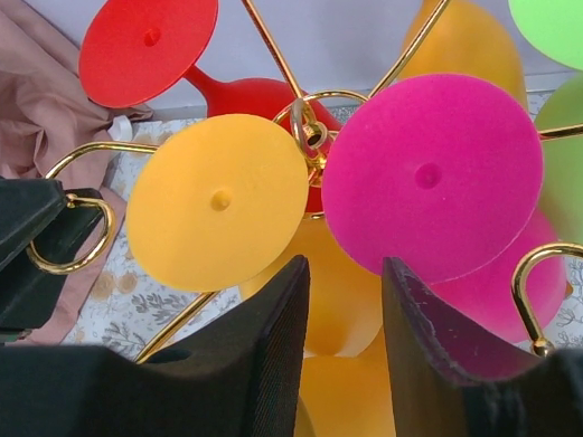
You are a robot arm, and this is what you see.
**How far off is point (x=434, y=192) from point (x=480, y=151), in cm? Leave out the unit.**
2

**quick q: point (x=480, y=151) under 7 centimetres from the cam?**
no

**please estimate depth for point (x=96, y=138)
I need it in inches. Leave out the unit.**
28

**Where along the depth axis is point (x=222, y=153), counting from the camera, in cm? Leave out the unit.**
20

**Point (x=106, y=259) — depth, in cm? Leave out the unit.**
67

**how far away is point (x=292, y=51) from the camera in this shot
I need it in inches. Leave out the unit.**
22

